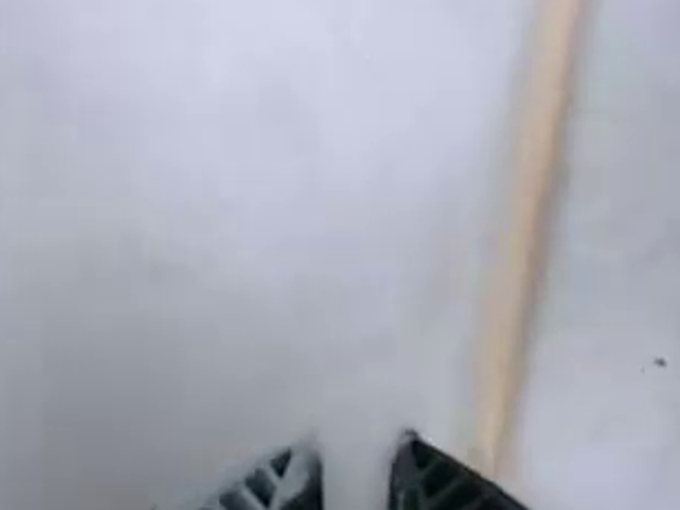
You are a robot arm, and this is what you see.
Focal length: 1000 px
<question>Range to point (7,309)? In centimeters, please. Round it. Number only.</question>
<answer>16</answer>
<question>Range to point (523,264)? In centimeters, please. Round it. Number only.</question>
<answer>14</answer>
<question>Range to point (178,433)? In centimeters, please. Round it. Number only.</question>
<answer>16</answer>
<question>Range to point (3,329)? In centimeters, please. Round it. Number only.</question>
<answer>16</answer>
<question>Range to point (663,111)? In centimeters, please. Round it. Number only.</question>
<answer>14</answer>
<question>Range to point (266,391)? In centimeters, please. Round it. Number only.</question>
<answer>16</answer>
